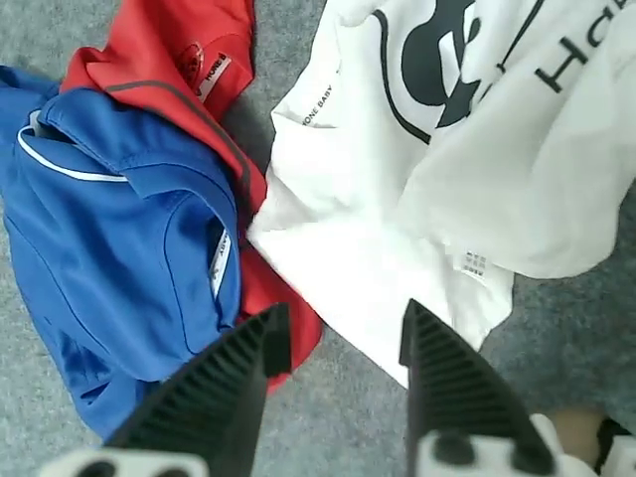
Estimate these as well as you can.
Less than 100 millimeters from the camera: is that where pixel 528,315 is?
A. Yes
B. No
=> B.
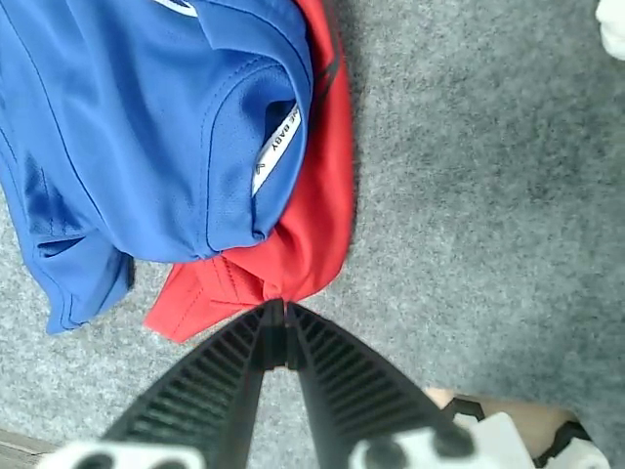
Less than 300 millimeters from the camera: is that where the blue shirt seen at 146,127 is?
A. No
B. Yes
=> B.
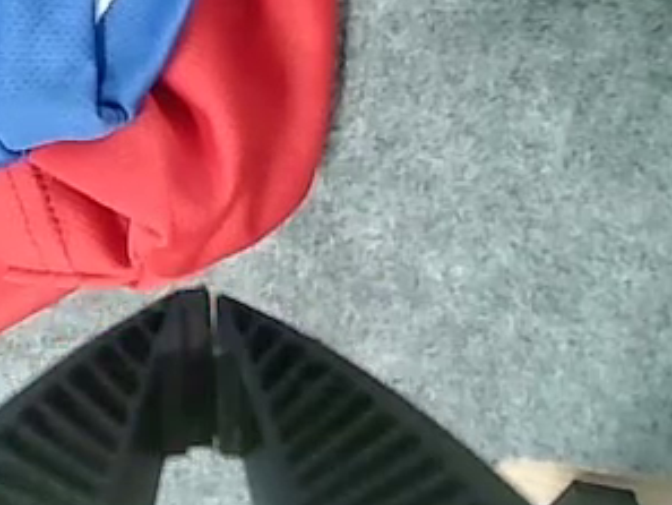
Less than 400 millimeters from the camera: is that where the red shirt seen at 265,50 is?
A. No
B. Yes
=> B.
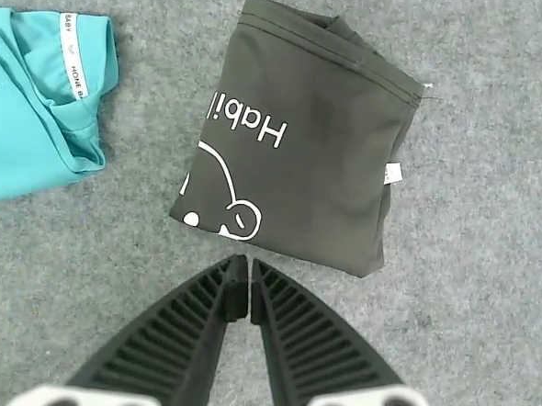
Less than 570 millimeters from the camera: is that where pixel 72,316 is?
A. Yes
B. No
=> A.
